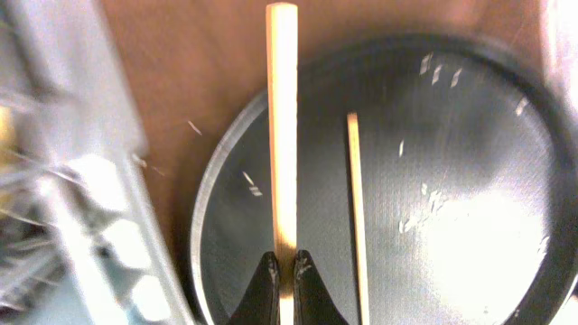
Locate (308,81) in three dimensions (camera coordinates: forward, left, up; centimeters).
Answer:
(21.5, -1.4, 6.0)

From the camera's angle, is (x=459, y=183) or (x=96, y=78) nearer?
(x=96, y=78)

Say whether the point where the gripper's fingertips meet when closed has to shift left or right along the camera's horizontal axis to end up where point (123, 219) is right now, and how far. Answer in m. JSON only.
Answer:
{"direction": "left", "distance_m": 0.103}

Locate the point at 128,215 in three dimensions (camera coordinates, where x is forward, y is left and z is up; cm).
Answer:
(18.8, 10.4, -3.4)

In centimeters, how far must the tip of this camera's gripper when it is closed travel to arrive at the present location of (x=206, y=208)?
14.1

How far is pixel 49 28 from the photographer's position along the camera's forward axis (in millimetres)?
162

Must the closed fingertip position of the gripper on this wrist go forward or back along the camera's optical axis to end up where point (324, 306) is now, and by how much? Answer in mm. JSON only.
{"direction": "back", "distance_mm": 35}

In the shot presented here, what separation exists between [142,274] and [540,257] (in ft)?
1.15

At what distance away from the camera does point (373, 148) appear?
0.763 ft

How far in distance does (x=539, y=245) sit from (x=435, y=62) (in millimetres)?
206

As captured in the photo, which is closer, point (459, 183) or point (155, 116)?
point (155, 116)

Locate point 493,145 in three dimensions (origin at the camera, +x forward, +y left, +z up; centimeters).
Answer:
(24.5, -17.2, 1.5)

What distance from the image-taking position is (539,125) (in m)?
0.24

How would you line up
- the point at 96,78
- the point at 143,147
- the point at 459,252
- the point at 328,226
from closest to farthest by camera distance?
the point at 96,78 < the point at 143,147 < the point at 328,226 < the point at 459,252

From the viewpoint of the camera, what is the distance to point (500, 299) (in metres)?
0.29

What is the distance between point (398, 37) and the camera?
0.21 meters

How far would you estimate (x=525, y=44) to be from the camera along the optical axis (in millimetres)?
232

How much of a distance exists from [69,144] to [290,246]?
0.14 metres

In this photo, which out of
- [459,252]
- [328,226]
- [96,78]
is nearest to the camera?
[96,78]

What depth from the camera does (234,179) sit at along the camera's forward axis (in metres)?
0.23

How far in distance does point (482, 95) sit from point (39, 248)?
1.171 feet

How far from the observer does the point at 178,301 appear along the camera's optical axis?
0.714ft

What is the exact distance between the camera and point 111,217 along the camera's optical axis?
0.567 feet

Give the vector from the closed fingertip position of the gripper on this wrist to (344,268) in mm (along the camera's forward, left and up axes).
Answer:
(161, -49, -58)

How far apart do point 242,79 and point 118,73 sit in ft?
0.28

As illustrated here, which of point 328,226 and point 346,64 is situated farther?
point 328,226

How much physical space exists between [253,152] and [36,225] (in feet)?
0.53
